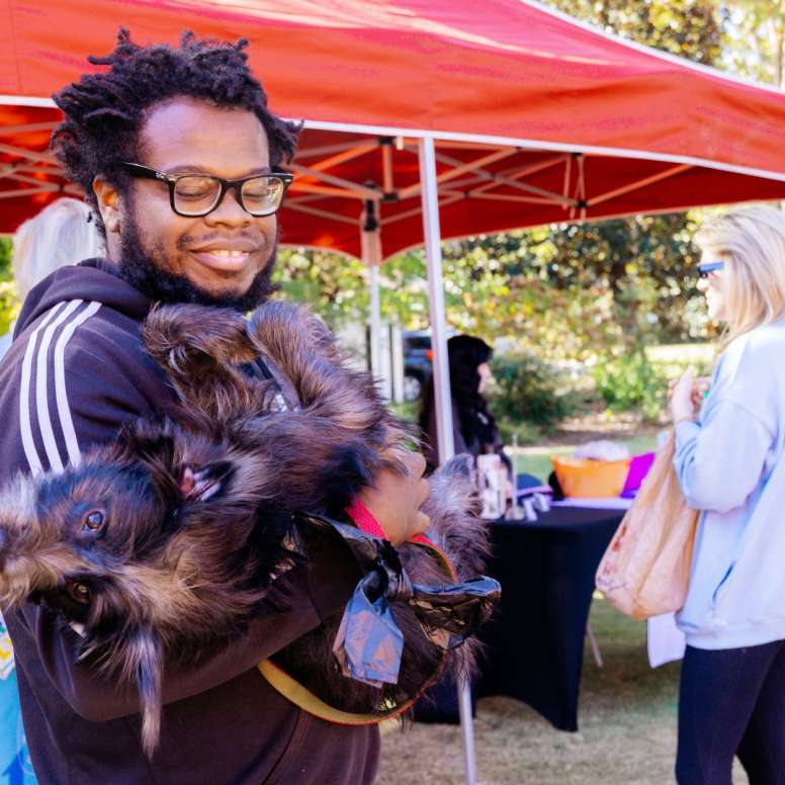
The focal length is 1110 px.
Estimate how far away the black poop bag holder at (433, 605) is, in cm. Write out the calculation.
Endpoints: (302, 519), (499, 598)
Actual size ≈ 21.6 cm
Size in the image = √((499 − 302)² + (598 − 519)²) = 212 px
Depth = focal length × actual size ÷ size in the image = 1110 × 21.6 ÷ 212 = 113.1 cm
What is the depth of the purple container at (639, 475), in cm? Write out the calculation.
Endpoints: (646, 452), (625, 498)
Actual size ≈ 25.2 cm
Size in the image = √((646 − 625)² + (498 − 452)²) = 51 px
Depth = focal length × actual size ÷ size in the image = 1110 × 25.2 ÷ 51 = 548.5 cm
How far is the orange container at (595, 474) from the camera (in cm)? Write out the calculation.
Endpoints: (551, 463), (629, 468)
Actual size ≈ 37.4 cm
Size in the image = √((629 − 551)² + (468 − 463)²) = 78 px
Depth = focal length × actual size ÷ size in the image = 1110 × 37.4 ÷ 78 = 532.2 cm
